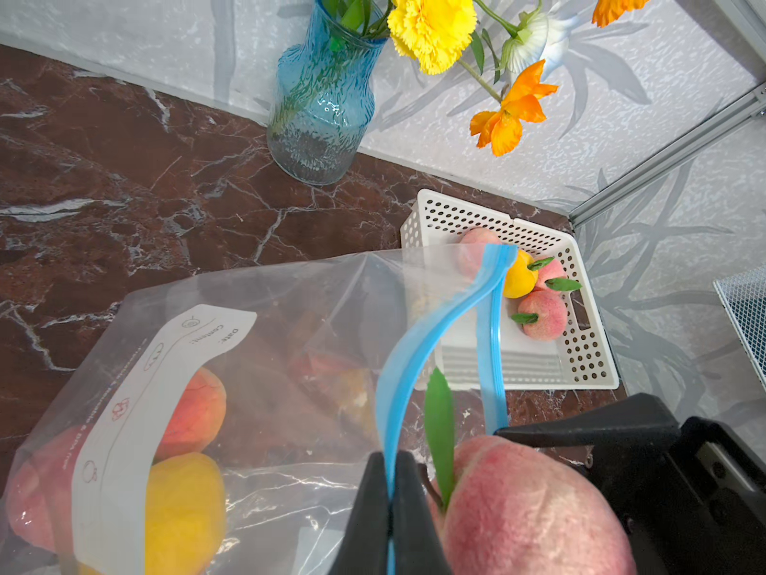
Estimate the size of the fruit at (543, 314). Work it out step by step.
Actual size ≈ 7.7 cm
Endpoints: (524, 332), (561, 299)
Apparent size = √((561 - 524)² + (332 - 299)²) = 50 px
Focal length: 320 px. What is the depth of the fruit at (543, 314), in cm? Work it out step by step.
Depth = focal length · actual size / apparent size = 320 · 7.7 / 50 = 49.3 cm
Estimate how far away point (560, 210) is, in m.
0.821
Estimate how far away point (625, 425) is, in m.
0.140
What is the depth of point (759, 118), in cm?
56.6
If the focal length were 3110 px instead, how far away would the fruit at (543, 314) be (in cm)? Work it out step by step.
Depth = focal length · actual size / apparent size = 3110 · 7.7 / 50 = 478.9 cm
